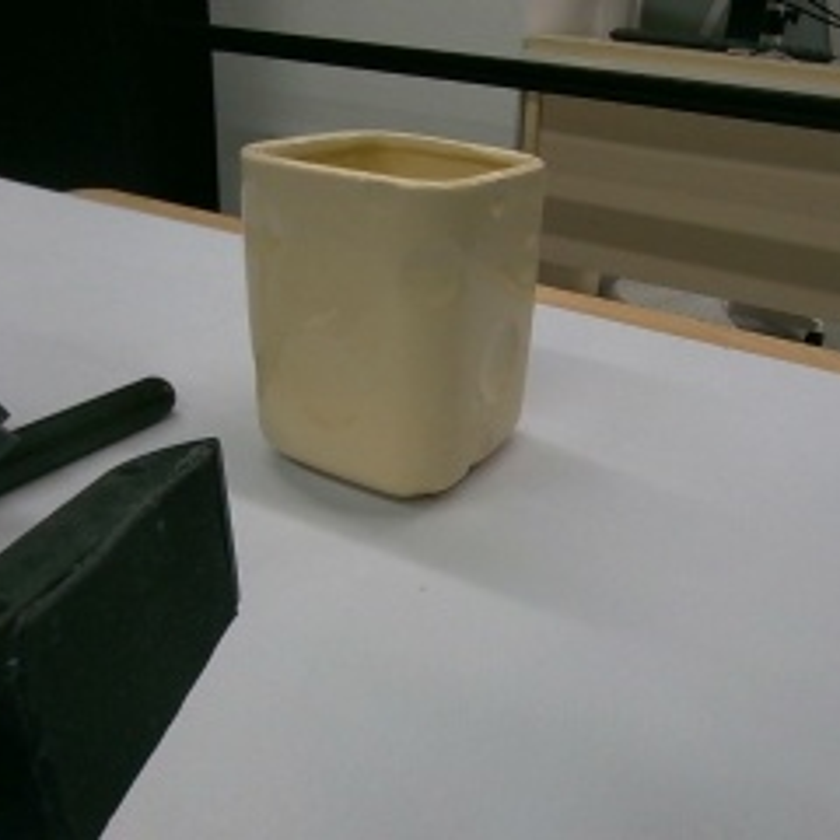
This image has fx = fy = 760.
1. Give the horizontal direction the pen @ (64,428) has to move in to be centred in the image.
right
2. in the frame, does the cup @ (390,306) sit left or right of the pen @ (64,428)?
right
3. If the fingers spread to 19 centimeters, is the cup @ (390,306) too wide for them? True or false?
false
